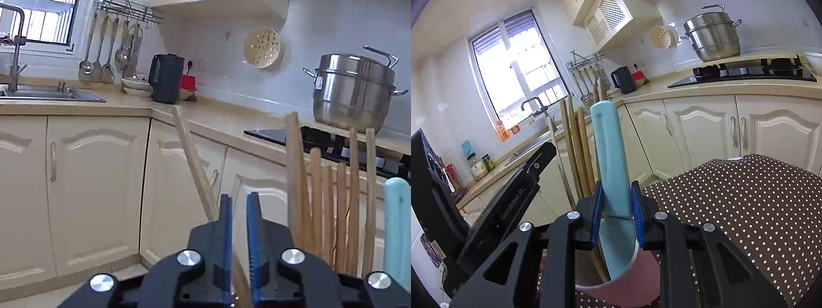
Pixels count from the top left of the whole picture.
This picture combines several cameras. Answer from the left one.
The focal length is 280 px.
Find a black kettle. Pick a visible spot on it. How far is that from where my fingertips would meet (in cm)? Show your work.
Where the fingertips would meet: pixel (235, 205), depth ≈ 13.1 cm
Black kettle: pixel (166, 79), depth ≈ 127.7 cm
Forward = object depth - fingertip depth = 127.7 - 13.1 = 114.6 cm
Right of the fingertips ≈ -32.9 cm
Down from the fingertips ≈ -28.7 cm
Total distance = √(forward² + right² + down²) = √(114.6² + (-32.9)² + (-28.7)²) = 122.6 cm
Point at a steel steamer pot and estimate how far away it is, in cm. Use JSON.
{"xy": [354, 92], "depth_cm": 82.8}
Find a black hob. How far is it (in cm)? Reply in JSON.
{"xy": [388, 162], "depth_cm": 73.5}
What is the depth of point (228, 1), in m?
1.230
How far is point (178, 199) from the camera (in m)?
1.008
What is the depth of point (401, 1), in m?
0.996
